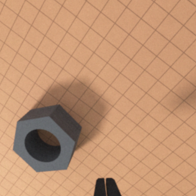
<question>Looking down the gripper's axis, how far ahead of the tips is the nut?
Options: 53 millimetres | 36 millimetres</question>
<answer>36 millimetres</answer>
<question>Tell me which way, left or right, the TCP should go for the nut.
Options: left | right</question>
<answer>left</answer>
